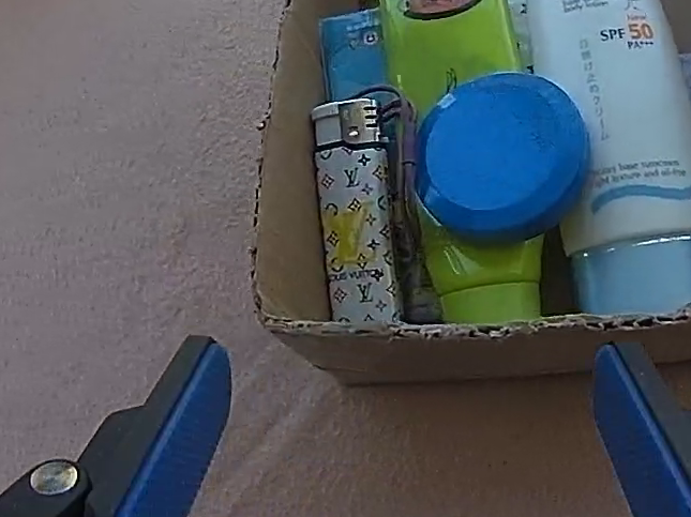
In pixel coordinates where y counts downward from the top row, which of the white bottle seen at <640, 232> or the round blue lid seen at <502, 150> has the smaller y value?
the round blue lid

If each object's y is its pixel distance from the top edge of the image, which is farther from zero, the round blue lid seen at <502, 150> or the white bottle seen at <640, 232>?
the white bottle

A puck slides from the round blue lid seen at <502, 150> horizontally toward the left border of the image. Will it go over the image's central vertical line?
yes

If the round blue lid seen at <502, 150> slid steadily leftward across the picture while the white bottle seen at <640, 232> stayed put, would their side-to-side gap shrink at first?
no

